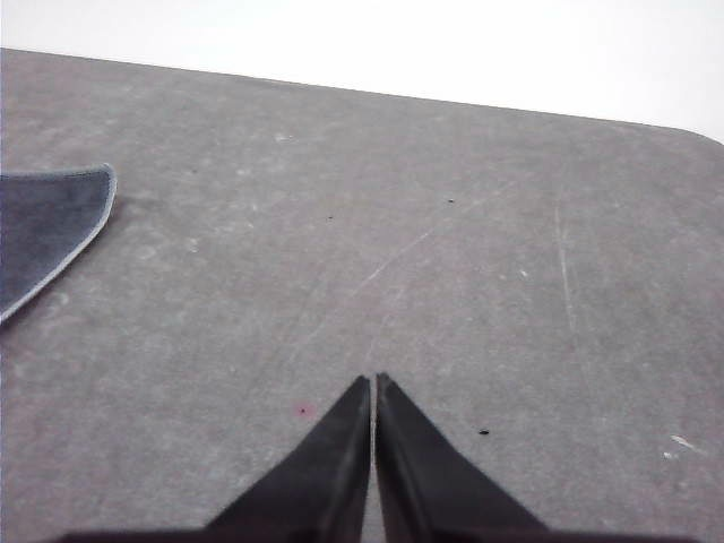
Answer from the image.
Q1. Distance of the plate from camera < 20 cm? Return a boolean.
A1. I can't spot any plate.

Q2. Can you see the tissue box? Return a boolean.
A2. False

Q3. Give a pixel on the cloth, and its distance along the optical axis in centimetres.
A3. (x=45, y=232), 34.8 cm

